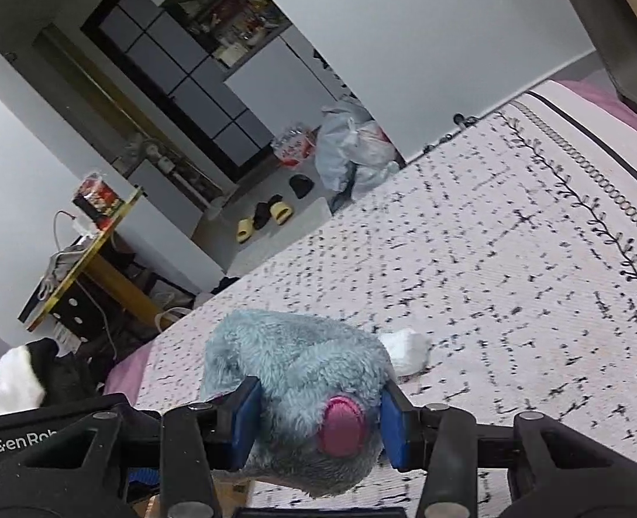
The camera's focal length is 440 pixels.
### what depth is the surface at (572, 238) at
A) 2 ft
B) 1 ft
B

### the camera and the surface at (384, 114) more than 2.3 ft apart?
A) No
B) Yes
B

### Estimate how far from the lens the surface at (104, 331) is. (Unit: feet) Roughly is fine.
5 ft

### What depth would a depth sensor at the camera report for the surface at (198, 67)?
A) 1 ft
B) 10 ft
C) 2 ft
D) 5 ft
B

### Determine whether the surface at (447, 223) is positioned farther from the camera than the surface at (240, 39).
A) Yes
B) No
B

### Depth of the surface at (460, 56) from the viewer?
A) 9 ft
B) 4 ft
B

